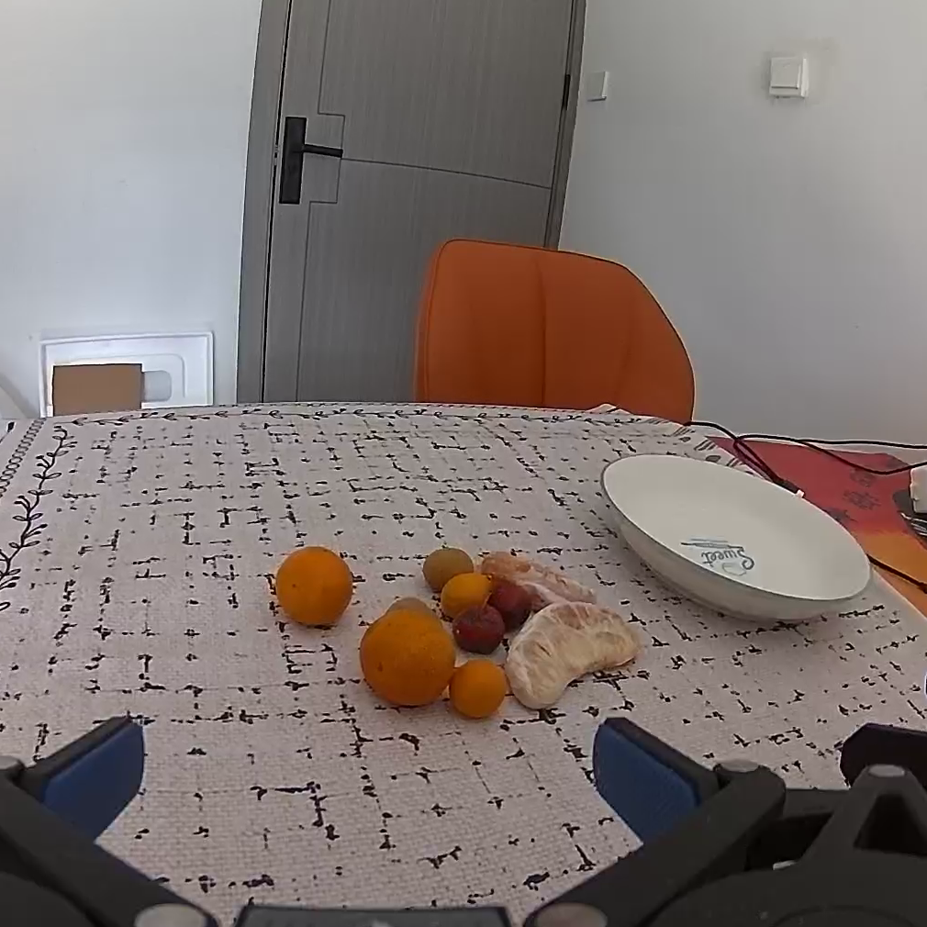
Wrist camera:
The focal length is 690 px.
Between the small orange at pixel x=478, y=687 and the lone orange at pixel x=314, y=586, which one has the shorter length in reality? The small orange.
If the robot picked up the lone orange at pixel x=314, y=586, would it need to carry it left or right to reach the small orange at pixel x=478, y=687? Right.
